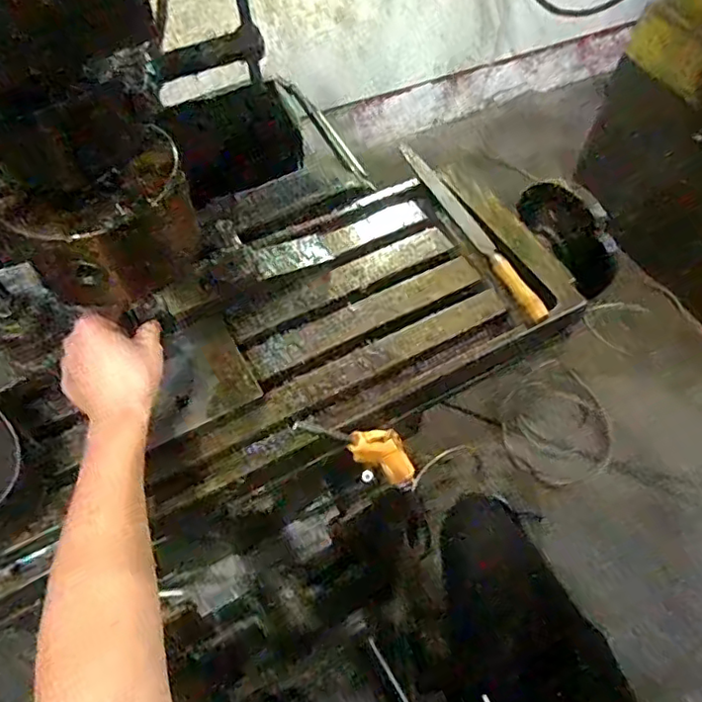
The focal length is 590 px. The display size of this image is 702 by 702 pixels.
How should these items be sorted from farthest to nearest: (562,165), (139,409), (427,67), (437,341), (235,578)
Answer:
(562,165)
(427,67)
(235,578)
(437,341)
(139,409)

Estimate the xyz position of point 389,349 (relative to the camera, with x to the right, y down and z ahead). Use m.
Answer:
(0.036, -0.002, 0.554)

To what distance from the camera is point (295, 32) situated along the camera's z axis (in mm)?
1634

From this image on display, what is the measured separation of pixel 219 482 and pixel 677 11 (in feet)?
5.082

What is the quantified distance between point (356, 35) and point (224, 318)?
1.497m

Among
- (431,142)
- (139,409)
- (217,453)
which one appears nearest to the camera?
(139,409)

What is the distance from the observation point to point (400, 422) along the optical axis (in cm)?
59.7

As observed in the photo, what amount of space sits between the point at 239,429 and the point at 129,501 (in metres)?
0.140

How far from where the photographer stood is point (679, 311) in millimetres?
1673

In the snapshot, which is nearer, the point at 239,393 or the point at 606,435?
the point at 239,393

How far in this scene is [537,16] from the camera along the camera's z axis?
194.6 centimetres

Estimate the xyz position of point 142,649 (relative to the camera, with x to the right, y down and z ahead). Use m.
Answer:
(-0.112, 0.160, 0.316)

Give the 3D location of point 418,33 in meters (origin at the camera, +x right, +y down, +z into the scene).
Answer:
(0.211, -0.993, 1.815)

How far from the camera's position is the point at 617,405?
161.8cm

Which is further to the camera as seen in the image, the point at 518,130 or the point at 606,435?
the point at 518,130

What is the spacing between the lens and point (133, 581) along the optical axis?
13.40 inches

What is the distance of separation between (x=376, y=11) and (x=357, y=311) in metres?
1.468

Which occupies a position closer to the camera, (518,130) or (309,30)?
(309,30)

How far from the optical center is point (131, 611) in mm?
325

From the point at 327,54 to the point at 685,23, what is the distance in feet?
3.080

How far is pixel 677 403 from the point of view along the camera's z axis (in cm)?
157.6

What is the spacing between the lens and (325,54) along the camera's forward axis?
5.689ft

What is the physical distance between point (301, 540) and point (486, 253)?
362 millimetres
